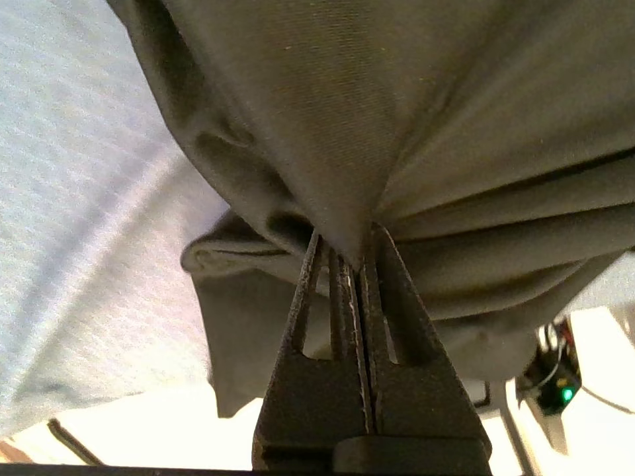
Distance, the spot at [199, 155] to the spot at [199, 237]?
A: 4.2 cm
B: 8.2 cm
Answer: A
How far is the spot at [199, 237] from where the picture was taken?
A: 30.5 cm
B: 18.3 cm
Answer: B
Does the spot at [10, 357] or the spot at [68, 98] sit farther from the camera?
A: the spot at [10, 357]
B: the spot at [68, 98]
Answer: A
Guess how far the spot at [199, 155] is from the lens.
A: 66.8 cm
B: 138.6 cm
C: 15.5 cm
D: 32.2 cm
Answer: C
